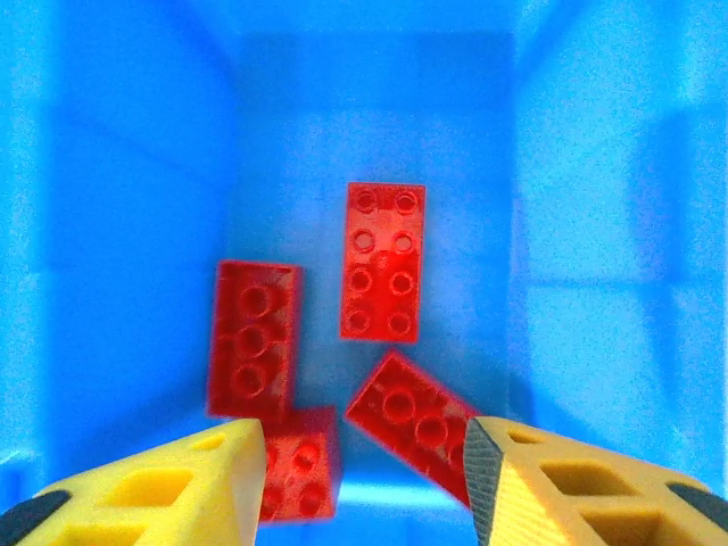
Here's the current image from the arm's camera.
**Question:** The red two-by-four brick located at x=385, y=213: how wide? No need to be exact.
**Answer:** Something like 3 cm.

**Question:** length the red two-by-four brick located at x=385, y=213 please
No need to be exact.
**Answer:** Roughly 6 cm at its longest.

**Question:** distance camera the blue bin located at x=180, y=135
No need to be exact.
**Answer:** 16 cm, roughly.

**Question:** What's the straight distance from the blue bin located at x=180, y=135 over to the red two-by-four brick located at x=385, y=213? No need to be exact.
**Answer:** It comes to 8 cm.

